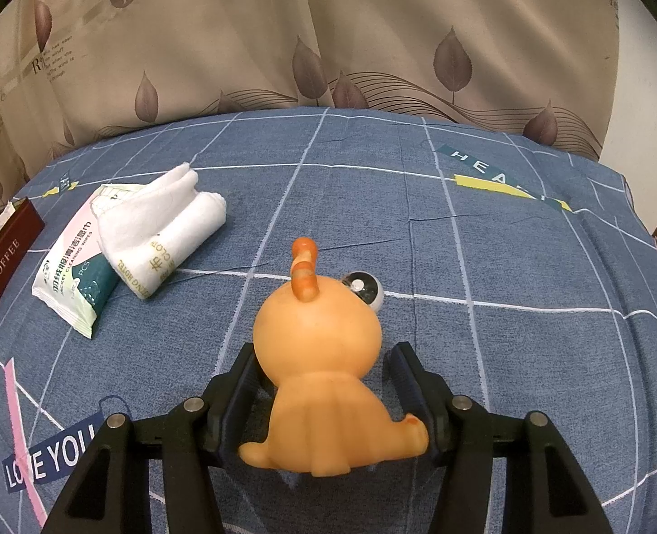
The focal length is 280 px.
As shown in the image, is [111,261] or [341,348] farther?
[111,261]

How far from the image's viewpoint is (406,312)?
0.134m

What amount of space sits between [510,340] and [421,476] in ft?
0.267

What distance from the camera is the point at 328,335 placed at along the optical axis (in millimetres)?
80

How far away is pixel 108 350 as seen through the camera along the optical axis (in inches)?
4.63

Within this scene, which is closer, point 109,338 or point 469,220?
point 109,338

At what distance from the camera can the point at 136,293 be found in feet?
0.428

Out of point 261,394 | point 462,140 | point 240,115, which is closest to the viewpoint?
point 261,394

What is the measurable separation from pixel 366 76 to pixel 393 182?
20.0cm

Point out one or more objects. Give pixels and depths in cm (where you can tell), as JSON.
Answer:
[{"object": "orange squeeze toy", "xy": [322, 355], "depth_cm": 7.8}, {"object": "rolled white towel", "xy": [162, 238], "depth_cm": 14.0}, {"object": "wipes packet", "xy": [76, 265]}, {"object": "blue checked tablecloth", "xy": [507, 288], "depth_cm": 14.0}]

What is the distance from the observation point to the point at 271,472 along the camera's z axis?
0.286 ft

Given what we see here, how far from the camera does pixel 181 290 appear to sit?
0.145 meters

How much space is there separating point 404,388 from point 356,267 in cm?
7.7

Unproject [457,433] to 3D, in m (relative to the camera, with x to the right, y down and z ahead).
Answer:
(0.037, 0.047, 0.063)

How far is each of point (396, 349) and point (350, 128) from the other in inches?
10.03

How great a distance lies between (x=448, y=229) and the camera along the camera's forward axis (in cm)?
17.3

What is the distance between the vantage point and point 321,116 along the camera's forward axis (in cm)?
30.4

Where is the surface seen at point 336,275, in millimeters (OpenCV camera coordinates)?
(4, 5, 149)
